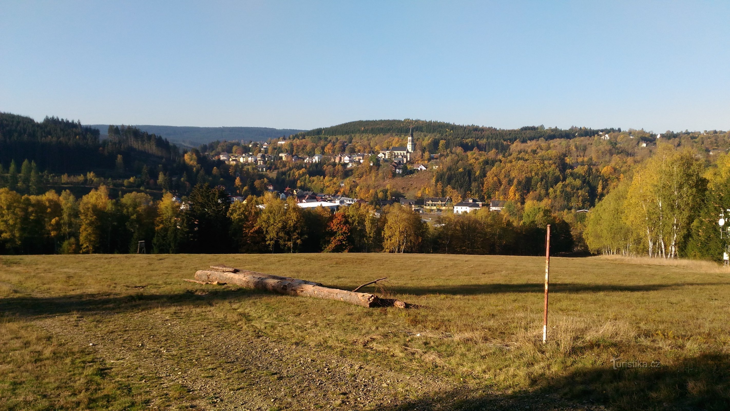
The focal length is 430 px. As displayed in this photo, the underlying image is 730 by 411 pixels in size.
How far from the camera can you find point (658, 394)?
6.95 m

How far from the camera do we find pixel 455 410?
685 centimetres

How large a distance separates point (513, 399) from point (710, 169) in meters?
56.1

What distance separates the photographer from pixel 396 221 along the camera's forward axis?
73438 mm

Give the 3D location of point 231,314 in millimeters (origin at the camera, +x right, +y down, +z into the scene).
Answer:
(-4443, 3638, 14398)

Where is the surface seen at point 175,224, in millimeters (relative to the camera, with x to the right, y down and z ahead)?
(-25198, 2580, 57406)

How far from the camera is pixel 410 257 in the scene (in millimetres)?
44781

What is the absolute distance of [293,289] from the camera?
18.1 m

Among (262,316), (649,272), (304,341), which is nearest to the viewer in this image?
(304,341)

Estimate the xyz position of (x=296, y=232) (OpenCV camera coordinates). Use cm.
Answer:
(-1048, 408, 6631)

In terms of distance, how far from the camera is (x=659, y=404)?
6.73 m

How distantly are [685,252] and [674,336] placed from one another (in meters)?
42.3

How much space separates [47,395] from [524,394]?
27.9 feet

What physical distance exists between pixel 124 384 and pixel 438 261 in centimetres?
3383

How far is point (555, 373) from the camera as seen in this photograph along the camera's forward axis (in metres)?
8.12

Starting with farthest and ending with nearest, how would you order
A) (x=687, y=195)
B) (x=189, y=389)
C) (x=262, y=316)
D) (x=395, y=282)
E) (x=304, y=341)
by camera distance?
(x=687, y=195) > (x=395, y=282) > (x=262, y=316) > (x=304, y=341) > (x=189, y=389)

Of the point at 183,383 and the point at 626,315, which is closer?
the point at 183,383

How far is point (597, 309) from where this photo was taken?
15.8 meters

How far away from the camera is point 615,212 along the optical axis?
2249 inches

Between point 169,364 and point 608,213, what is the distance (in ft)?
205

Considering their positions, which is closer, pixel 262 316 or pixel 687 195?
pixel 262 316

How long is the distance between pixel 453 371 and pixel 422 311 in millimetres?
6087

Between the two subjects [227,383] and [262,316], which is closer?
[227,383]
